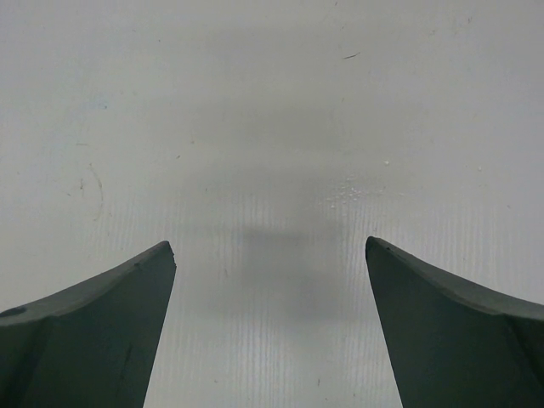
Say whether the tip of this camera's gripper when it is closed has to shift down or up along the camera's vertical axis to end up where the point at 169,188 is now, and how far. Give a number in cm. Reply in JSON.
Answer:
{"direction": "up", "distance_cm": 3.2}

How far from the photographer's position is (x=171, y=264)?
0.478 ft

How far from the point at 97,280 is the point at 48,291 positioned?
22.2 cm

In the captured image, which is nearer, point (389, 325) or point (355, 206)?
point (389, 325)

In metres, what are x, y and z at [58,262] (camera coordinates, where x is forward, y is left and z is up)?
(0.273, 0.178, -0.047)

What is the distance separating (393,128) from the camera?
0.850ft

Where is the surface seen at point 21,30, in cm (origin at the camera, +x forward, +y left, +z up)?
(29.6, 22.4, 15.7)

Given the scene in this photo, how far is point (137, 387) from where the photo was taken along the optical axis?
0.353 feet

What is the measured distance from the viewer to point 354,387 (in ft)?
0.826

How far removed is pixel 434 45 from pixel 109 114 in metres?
0.273

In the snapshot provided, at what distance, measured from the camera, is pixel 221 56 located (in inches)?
10.88

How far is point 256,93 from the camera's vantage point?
0.887 feet

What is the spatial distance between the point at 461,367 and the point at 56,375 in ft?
0.293

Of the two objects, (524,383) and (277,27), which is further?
(277,27)

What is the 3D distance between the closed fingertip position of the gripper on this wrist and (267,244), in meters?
0.113

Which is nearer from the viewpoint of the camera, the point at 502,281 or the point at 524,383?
the point at 524,383

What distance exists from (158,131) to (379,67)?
18.7 cm

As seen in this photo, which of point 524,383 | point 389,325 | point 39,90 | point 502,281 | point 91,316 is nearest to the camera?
point 524,383

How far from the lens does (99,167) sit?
10.90 inches

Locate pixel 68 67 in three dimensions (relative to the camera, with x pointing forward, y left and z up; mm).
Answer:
(289, 178, 121)

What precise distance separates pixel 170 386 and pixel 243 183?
0.564 ft

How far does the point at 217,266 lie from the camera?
26.4 centimetres

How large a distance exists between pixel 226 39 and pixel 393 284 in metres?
0.246

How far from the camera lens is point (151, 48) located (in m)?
0.283

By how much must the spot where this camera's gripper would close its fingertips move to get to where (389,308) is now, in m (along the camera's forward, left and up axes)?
(-0.028, -0.045, -0.020)

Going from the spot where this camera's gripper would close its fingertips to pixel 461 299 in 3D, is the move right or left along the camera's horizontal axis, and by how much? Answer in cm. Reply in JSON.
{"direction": "right", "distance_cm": 4.7}

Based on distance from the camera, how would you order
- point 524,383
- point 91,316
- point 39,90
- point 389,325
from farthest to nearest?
point 39,90 > point 389,325 > point 91,316 > point 524,383
